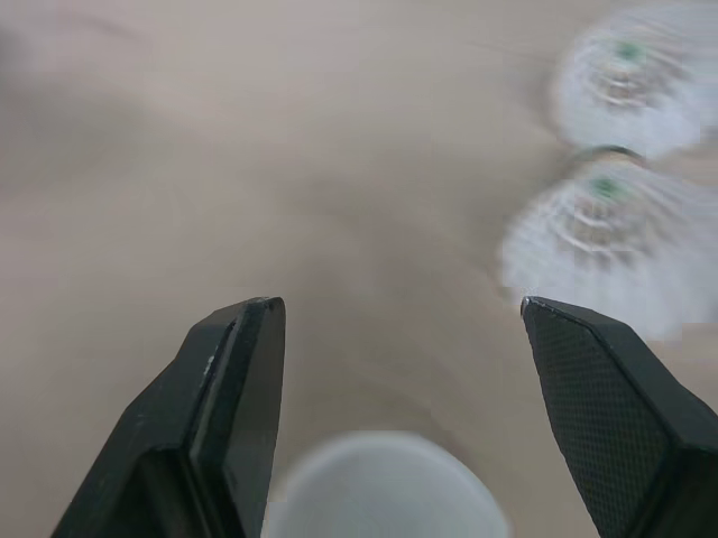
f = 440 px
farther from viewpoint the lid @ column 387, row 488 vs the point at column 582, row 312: the lid @ column 387, row 488
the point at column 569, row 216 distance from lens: 0.164 m
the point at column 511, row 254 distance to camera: 0.157 m
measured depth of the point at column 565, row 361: 0.082 m
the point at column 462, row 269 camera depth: 0.155 m
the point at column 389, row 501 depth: 0.108 m
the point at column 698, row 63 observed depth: 0.191 m
